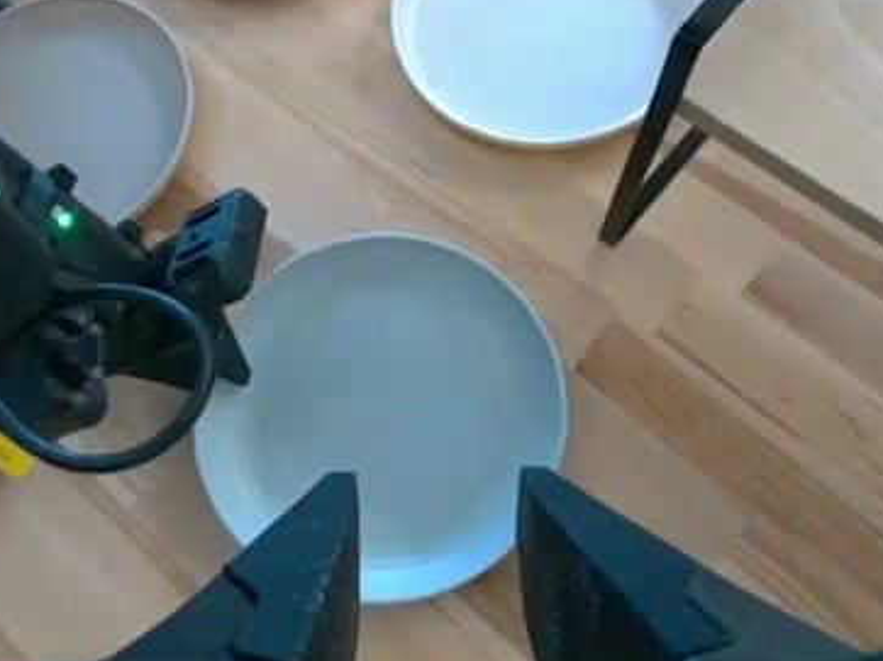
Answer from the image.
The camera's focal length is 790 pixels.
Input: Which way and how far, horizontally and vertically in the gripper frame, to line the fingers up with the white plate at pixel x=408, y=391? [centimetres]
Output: 1.2 centimetres to the right, then 11.0 centimetres down
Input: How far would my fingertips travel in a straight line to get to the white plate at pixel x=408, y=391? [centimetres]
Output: 33.4 centimetres
